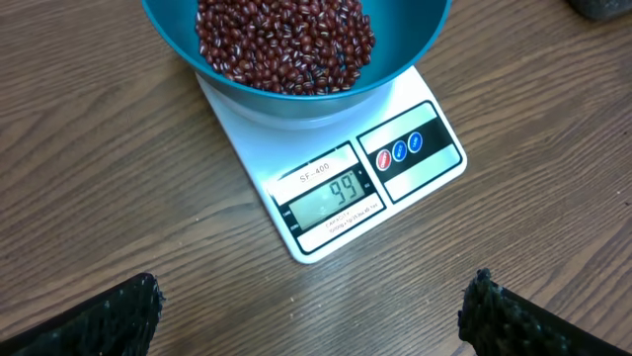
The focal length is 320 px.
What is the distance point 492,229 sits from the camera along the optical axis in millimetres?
251

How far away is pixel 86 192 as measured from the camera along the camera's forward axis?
22.4 cm

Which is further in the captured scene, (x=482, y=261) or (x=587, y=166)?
(x=587, y=166)

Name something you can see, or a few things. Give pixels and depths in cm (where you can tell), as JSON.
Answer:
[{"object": "blue bowl", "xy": [405, 54]}, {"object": "white scale", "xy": [370, 183], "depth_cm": 23.0}]

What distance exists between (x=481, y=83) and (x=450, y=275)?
167 mm

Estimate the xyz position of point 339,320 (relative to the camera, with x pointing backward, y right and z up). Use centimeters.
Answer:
(-22.3, 1.5, -9.9)

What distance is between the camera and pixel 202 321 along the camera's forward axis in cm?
21.3

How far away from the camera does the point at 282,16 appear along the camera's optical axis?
0.675ft

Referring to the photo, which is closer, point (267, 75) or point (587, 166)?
point (267, 75)

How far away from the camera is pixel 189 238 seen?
0.224 meters

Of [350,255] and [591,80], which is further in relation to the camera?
[591,80]

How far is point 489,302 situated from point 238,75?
0.587 feet

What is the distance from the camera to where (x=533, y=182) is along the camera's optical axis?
26.4 centimetres

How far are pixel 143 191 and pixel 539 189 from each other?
12.21 inches

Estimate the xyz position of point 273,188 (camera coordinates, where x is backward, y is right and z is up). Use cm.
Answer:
(-21.9, -3.0, -0.6)

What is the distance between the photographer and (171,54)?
0.836 ft

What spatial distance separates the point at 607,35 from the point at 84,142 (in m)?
0.471

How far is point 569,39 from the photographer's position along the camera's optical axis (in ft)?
0.991
